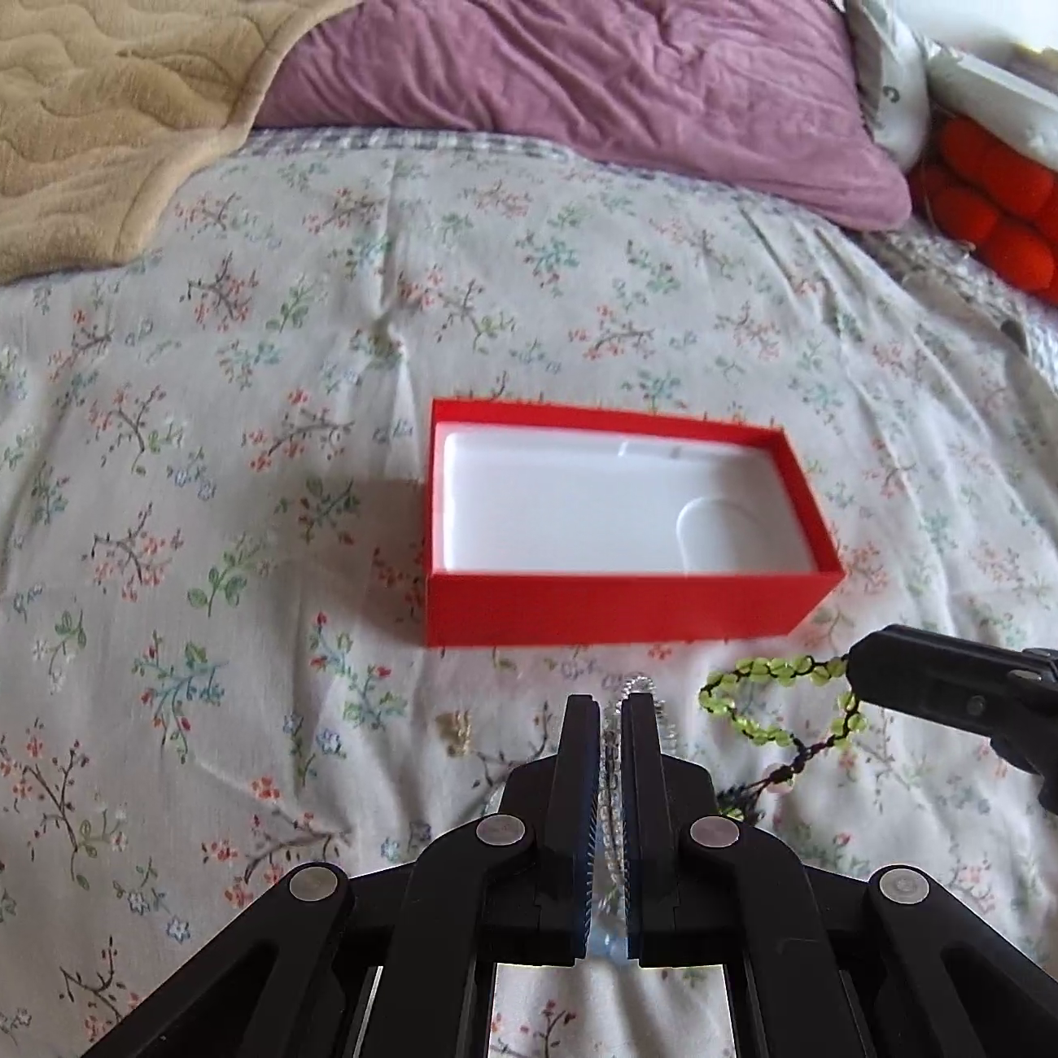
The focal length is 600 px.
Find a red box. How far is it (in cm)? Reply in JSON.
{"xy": [588, 531], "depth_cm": 26.0}
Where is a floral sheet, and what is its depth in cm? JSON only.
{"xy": [208, 699], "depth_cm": 19.4}
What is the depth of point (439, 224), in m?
0.361
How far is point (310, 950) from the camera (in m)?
0.052
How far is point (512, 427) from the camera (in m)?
0.271
